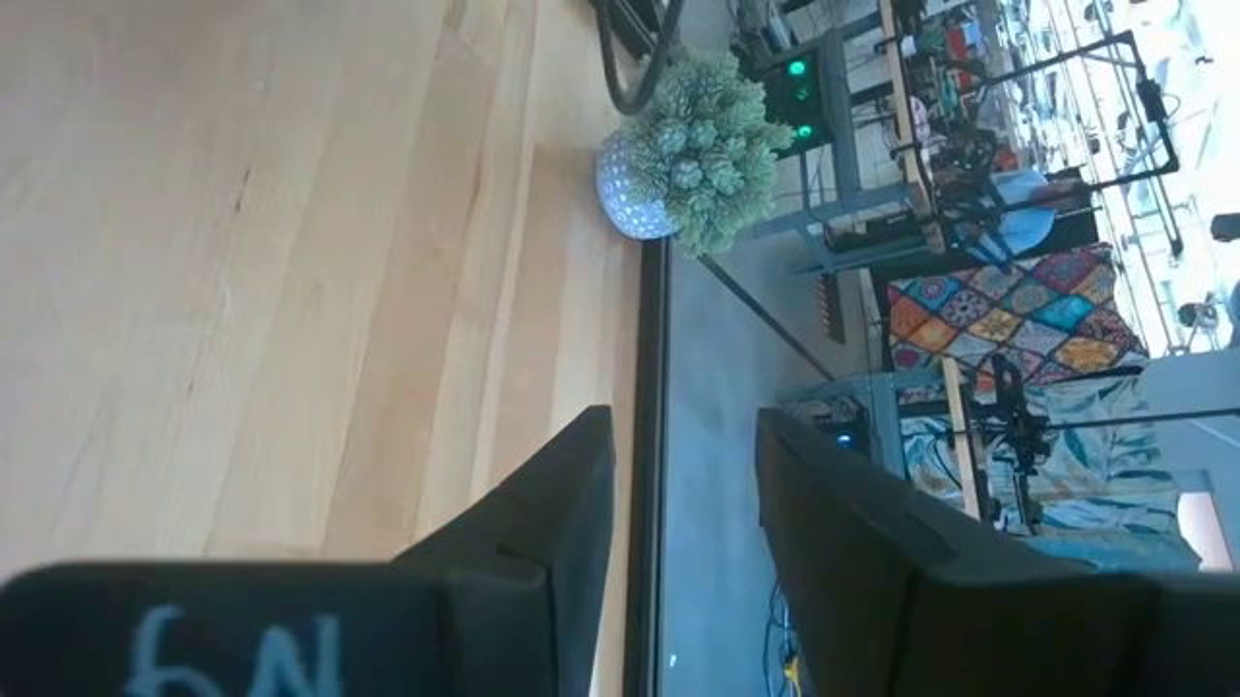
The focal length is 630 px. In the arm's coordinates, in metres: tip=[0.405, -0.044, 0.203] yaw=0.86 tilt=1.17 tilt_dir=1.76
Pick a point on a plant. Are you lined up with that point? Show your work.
Plant: at (704, 138)
Spot straight below the gripper: (139, 544)
Error right in the image ≈ 0.214 m
Error up in the image ≈ 0.291 m
Image right, in the arm's axes = (cos(yaw), sin(yaw)) = (cos(0.86), sin(0.86)) = (0.652, 0.758)
Image up, in the arm's axes = (-sin(yaw), cos(yaw)) = (-0.758, 0.652)
Move = error right × image right + error up × image up = 0.214 × (0.652, 0.758) + 0.291 × (-0.758, 0.652) = (-0.081, 0.352) m
Target = tip + move = (0.405, -0.044) + (-0.081, 0.352) = (0.324, 0.308) m
Length of the move = √((-0.081)² + 0.352²) = 0.361 m
Lined up (within 0.02 m)? 0.361 ≥ 0.02, so no
